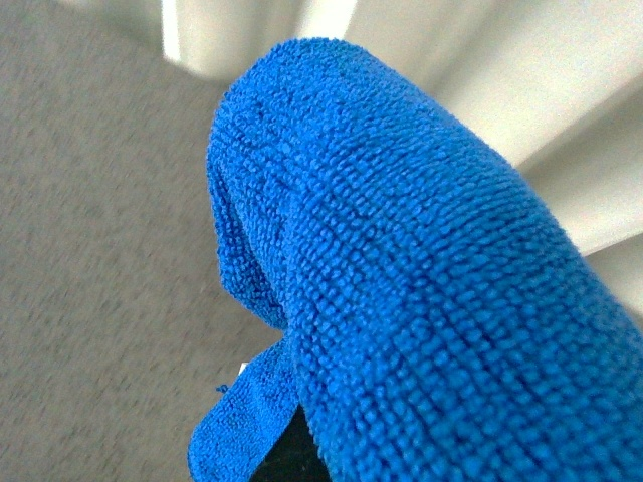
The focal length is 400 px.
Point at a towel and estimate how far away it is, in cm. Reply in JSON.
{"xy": [402, 282], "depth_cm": 6.2}
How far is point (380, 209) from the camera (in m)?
0.067
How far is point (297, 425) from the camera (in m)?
0.066
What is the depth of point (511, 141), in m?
0.356
